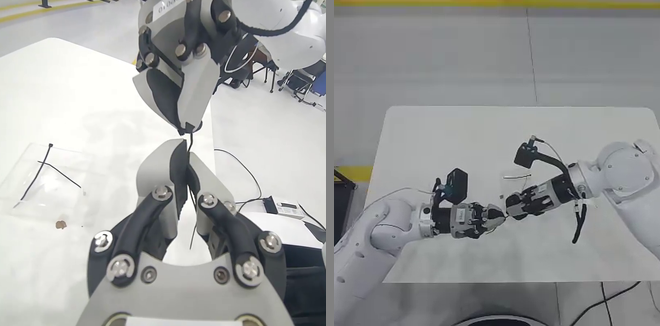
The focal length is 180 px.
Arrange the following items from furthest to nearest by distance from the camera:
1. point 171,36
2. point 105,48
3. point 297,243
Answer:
point 105,48 > point 297,243 > point 171,36

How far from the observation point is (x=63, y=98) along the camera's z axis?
0.410 m

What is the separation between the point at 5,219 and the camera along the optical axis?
235 mm

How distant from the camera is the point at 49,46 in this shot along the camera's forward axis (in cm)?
53.9

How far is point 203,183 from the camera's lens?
0.312 feet

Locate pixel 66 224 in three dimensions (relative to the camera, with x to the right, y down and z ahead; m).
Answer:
(-0.129, 0.083, 0.250)

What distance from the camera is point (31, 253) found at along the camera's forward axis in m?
0.220

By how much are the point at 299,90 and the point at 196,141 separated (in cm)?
384.4

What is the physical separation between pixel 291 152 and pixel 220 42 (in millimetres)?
2159

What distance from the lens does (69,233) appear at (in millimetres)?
244

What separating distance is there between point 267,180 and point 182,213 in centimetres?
138.4

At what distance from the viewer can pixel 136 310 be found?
53 mm

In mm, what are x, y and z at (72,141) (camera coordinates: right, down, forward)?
(-169, -41, 341)

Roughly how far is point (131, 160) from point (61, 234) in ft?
0.527

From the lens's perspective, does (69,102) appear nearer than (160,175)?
No

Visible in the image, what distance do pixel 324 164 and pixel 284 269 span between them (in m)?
2.520

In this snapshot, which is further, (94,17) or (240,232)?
(94,17)

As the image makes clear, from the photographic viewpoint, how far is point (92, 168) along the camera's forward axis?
0.314 m

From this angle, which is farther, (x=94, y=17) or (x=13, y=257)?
(x=94, y=17)

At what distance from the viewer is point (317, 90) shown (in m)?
3.366

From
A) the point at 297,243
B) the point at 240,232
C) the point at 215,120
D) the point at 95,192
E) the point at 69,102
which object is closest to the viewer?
the point at 240,232

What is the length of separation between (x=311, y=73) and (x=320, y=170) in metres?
2.233

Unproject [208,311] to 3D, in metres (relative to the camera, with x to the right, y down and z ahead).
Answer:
(0.013, 0.044, 0.050)
